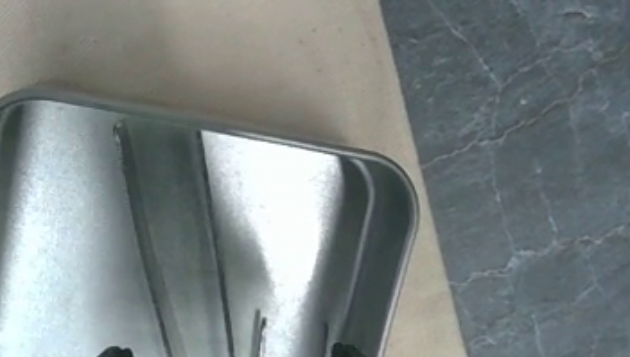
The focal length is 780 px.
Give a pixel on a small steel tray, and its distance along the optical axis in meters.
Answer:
(43, 234), 0.166 meters

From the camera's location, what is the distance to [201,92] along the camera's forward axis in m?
0.17

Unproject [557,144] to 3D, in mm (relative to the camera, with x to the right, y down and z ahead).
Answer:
(58, -8, 195)

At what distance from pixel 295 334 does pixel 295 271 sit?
1.6 cm

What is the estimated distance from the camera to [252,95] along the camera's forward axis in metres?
0.17

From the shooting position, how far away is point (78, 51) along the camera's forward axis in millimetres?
163

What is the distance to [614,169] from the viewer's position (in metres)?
0.20

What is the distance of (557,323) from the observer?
0.20 meters

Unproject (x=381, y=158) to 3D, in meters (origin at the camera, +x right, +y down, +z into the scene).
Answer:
(0.014, -0.004, 0.175)

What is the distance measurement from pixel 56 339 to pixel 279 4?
0.09 meters

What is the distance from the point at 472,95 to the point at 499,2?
2.1cm

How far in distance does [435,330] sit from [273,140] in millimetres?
63

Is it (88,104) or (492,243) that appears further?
(492,243)

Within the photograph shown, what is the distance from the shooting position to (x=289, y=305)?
18.2 centimetres

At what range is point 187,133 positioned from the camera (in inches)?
6.68

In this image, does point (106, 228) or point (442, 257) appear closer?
point (106, 228)

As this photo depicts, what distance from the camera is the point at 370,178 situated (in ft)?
0.59
